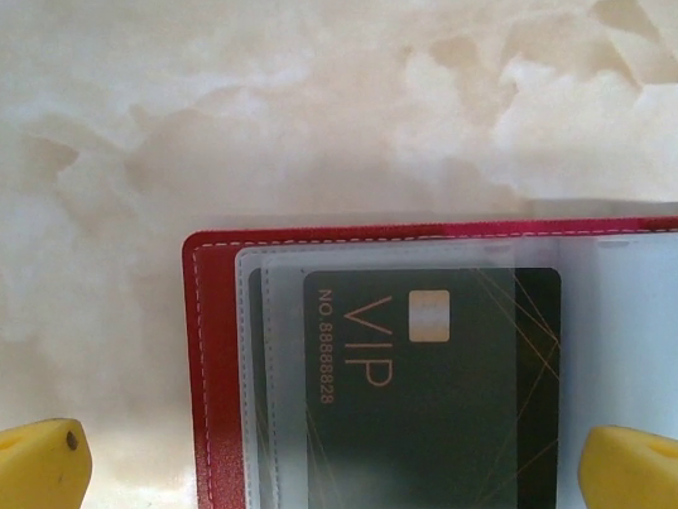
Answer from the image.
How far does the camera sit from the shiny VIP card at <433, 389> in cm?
10.8cm

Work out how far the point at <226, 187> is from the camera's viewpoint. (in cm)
11.5cm

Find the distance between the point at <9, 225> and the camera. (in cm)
11.8cm

